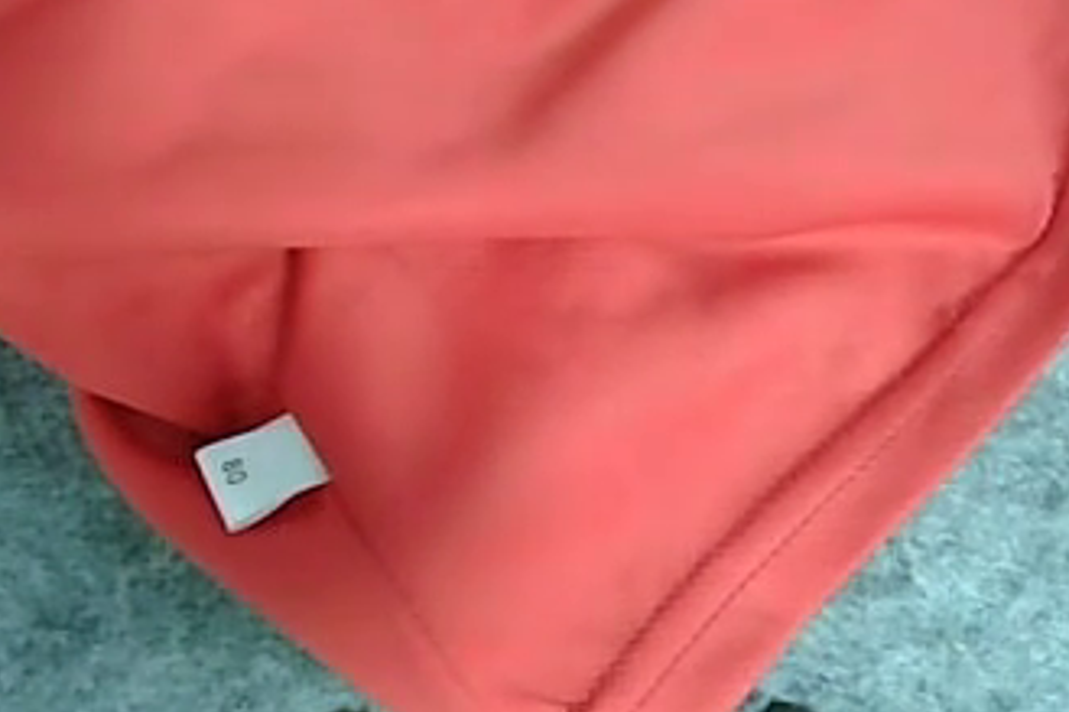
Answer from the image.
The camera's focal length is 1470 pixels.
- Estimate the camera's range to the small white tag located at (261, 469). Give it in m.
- 0.194 metres
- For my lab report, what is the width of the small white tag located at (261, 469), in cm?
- 1.5 centimetres
